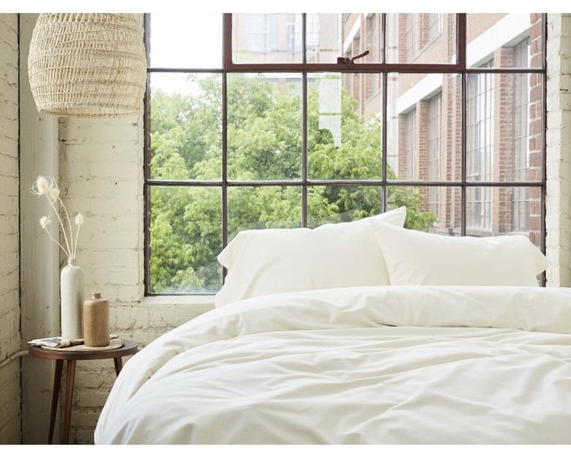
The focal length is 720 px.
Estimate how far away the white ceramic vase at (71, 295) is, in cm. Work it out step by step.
Endpoints: (71, 259), (71, 340)
Physical span ≈ 34.3 cm
Span in pixels = 340 − 259 = 81 px
Distance from the camera = focal length × physical span ÷ span in pixels = 720 × 34.3 ÷ 81 = 304.9 cm
